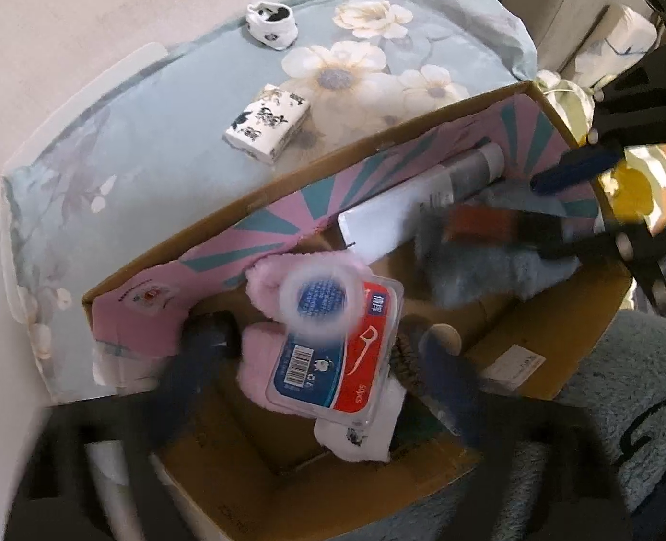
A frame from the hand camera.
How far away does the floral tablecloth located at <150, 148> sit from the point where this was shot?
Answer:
0.243 meters
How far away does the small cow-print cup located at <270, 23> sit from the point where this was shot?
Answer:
0.232 meters
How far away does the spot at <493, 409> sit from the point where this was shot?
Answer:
0.068 meters
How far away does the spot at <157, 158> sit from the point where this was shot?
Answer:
0.242 meters
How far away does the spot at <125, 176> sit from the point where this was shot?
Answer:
0.240 meters
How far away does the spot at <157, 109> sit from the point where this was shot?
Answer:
0.247 meters
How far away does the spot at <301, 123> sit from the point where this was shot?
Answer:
0.239 meters
